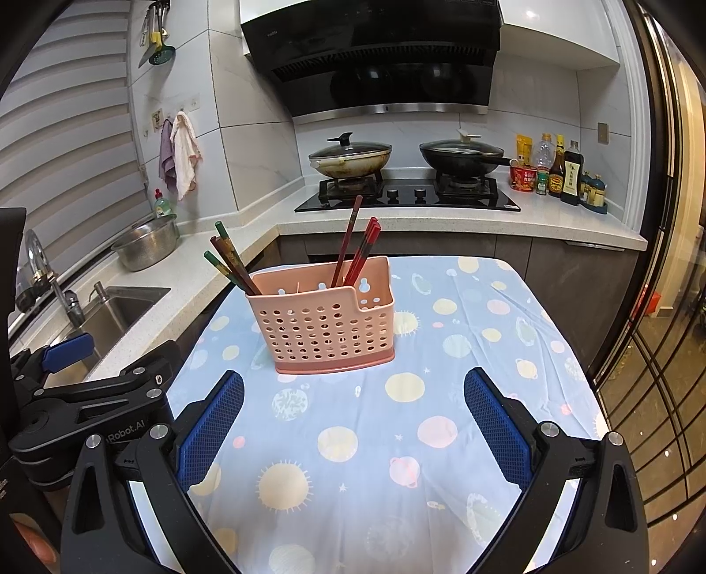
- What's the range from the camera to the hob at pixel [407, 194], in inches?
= 36.7
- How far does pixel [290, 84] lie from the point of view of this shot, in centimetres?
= 88.8
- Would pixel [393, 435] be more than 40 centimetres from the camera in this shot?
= nope
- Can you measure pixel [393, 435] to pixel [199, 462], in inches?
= 11.2
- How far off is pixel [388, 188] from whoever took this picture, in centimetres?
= 103.5
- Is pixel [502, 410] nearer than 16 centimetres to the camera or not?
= yep
